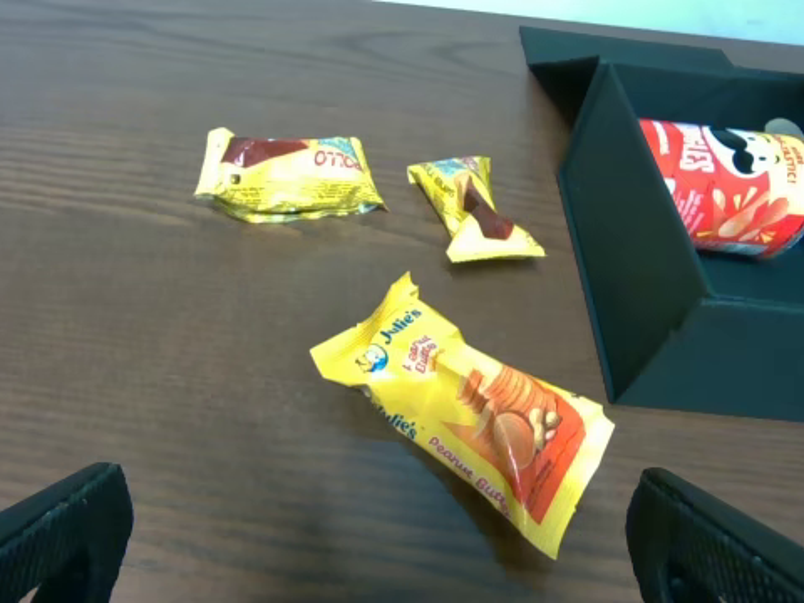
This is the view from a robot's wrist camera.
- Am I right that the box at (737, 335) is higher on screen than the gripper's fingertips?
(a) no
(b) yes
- b
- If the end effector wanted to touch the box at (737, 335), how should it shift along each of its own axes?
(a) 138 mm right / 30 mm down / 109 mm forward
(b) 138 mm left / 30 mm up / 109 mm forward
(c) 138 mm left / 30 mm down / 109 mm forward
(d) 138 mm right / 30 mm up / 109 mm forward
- a
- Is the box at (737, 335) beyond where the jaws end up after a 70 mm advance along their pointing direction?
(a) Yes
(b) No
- a
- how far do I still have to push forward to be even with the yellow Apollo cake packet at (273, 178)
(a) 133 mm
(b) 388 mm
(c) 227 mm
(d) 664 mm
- c
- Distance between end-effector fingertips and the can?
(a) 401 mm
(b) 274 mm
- b
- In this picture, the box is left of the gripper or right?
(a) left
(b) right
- b
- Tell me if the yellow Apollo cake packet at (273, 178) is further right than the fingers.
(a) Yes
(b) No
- b
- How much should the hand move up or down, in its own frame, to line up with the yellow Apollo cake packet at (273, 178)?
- 2 mm up
